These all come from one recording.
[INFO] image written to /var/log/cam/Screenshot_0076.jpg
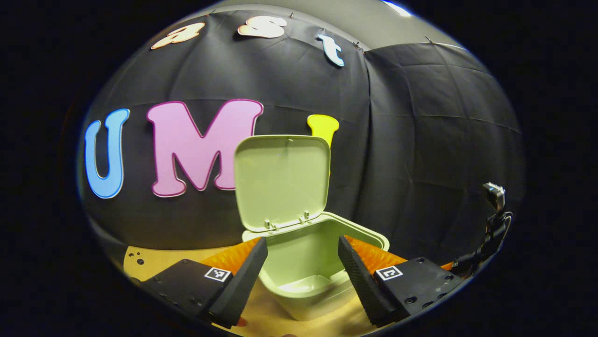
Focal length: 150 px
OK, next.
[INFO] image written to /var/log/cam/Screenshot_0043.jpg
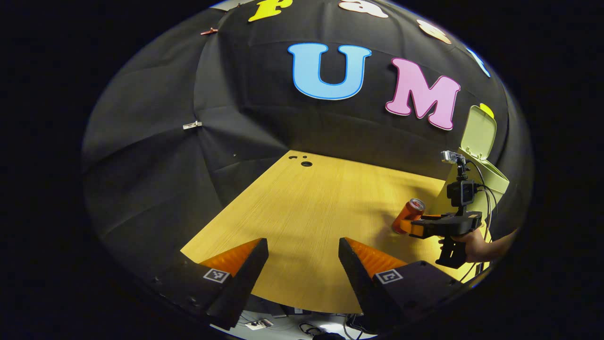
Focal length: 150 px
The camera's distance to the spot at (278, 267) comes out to 10 inches.
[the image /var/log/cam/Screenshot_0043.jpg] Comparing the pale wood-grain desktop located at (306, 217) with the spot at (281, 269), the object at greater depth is the pale wood-grain desktop located at (306, 217).
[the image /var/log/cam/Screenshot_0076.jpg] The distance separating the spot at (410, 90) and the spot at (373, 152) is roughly 21 inches.
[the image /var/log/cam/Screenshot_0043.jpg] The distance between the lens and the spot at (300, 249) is 12 inches.
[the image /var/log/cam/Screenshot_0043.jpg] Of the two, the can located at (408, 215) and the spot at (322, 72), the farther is the spot at (322, 72).
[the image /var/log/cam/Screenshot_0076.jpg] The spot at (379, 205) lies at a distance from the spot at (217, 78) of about 31 inches.
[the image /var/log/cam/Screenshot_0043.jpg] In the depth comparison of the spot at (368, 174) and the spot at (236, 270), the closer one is the spot at (236, 270).
